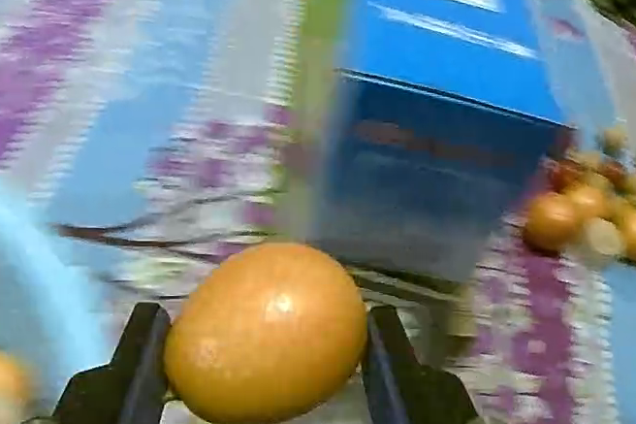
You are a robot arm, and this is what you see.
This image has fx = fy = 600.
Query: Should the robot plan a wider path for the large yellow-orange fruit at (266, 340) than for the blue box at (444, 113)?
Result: no
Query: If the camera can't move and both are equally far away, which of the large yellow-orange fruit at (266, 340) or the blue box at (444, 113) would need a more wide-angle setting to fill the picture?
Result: the blue box
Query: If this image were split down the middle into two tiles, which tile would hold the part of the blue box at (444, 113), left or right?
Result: right
